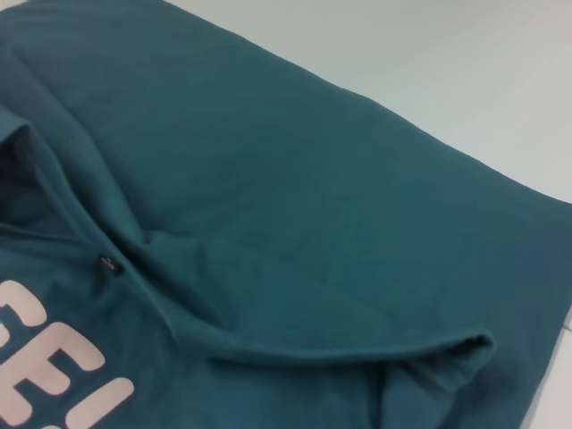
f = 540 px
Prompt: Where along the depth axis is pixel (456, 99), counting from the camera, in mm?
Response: 489 mm

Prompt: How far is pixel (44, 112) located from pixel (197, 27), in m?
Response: 0.178 m

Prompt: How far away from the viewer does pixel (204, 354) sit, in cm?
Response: 29.1 cm

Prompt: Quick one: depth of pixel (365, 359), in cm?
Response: 27.4 cm

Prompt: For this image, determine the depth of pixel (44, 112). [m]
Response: 0.410 m

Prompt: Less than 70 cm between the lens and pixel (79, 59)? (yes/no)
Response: Yes

